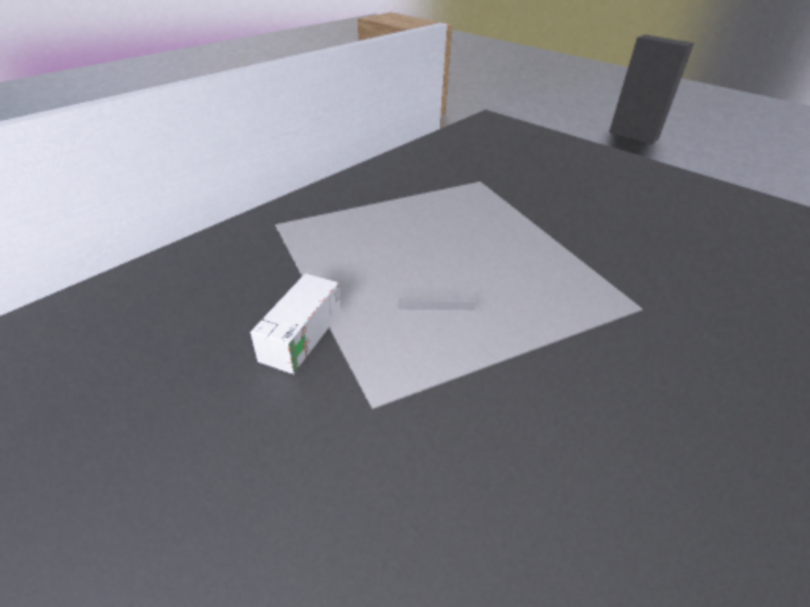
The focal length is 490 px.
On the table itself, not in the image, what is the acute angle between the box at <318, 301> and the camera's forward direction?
About 20 deg.
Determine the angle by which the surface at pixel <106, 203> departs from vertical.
About 0 deg.
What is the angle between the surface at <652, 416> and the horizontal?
About 0 deg.
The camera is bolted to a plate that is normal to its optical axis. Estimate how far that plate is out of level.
About 50 deg.
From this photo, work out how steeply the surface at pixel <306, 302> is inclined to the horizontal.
About 0 deg.
